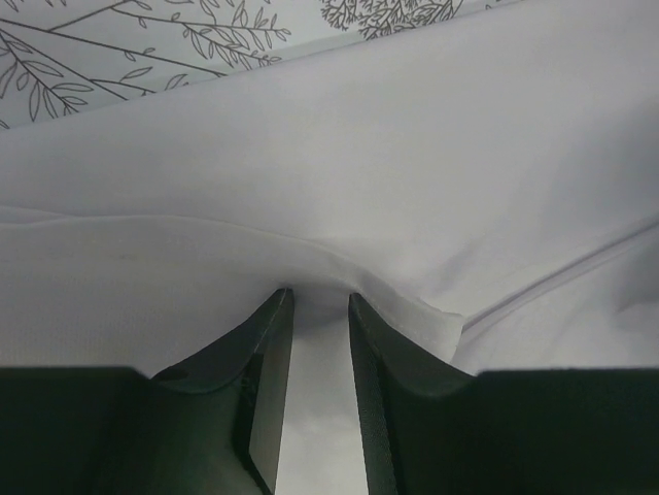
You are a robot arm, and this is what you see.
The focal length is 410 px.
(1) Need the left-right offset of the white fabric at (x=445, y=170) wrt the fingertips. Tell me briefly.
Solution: About 5.0 cm right.
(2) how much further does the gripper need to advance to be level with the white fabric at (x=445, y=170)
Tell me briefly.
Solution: Looks like 4.6 cm.
